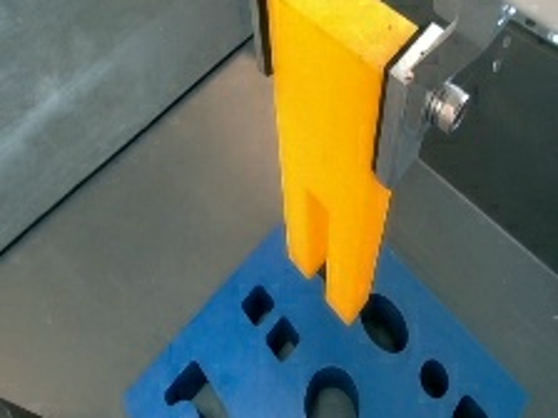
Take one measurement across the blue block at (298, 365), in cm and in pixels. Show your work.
Actual size ≈ 27.8 cm
Edge pixels: (153, 365), (496, 365)
Size in the image = 496 − 153 = 343 px
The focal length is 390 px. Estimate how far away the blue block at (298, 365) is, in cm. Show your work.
Depth = focal length × actual size ÷ size in the image = 390 × 27.8 ÷ 343 = 31.6 cm
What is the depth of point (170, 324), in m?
0.38
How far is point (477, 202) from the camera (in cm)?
42.9
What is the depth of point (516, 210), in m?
0.40
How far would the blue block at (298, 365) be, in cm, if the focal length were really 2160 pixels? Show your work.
Depth = focal length × actual size ÷ size in the image = 2160 × 27.8 ÷ 343 = 175.1 cm
